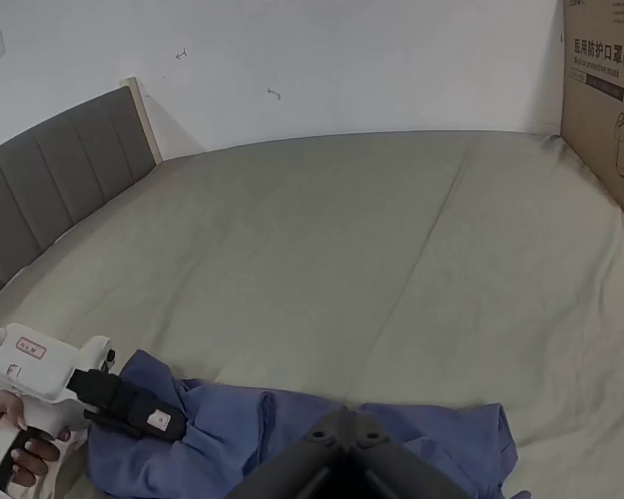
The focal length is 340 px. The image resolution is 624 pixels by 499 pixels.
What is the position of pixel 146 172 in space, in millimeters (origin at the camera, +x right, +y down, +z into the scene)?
(-673, -316, 1280)

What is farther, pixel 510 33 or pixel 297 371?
pixel 510 33

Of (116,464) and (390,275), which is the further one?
(390,275)

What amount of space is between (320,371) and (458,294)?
19.1cm

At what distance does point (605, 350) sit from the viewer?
267mm

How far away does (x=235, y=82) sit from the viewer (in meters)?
1.104

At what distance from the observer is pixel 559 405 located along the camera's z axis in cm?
24.0

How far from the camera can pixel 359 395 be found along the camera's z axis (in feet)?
1.005

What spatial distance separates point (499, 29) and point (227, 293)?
98.7 centimetres

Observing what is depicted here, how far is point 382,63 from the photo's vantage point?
0.933 metres

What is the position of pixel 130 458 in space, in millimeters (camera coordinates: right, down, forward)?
(-178, 193, 259)

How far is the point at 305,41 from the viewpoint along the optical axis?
959 mm

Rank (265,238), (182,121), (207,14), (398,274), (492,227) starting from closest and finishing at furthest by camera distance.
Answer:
(398,274)
(492,227)
(265,238)
(207,14)
(182,121)

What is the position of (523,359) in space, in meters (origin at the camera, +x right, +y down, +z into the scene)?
(0.214, 0.111, 0.293)

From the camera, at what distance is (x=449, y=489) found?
59mm

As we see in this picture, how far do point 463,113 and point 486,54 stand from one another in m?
0.202

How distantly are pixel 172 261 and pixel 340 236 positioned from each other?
0.996 feet

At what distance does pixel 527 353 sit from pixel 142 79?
4.918 ft

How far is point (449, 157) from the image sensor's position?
769 millimetres

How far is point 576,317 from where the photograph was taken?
31.3 centimetres

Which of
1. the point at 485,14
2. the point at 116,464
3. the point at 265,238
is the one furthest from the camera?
the point at 485,14

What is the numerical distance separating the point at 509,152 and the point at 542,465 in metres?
0.764

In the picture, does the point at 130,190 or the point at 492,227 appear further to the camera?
the point at 130,190
